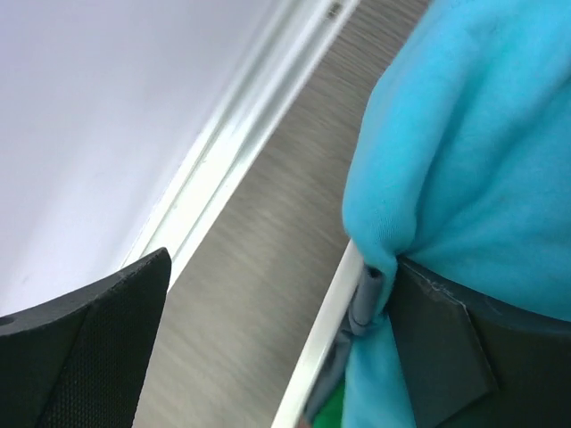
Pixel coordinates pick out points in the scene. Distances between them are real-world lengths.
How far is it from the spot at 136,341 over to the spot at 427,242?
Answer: About 10.9cm.
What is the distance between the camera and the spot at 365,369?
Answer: The spot at 365,369 sits about 13.8cm away.
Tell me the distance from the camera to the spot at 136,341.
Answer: 11.3cm, roughly.
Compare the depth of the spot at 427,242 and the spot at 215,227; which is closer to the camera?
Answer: The spot at 427,242 is closer to the camera.
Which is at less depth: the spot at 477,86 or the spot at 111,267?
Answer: That's the spot at 477,86.
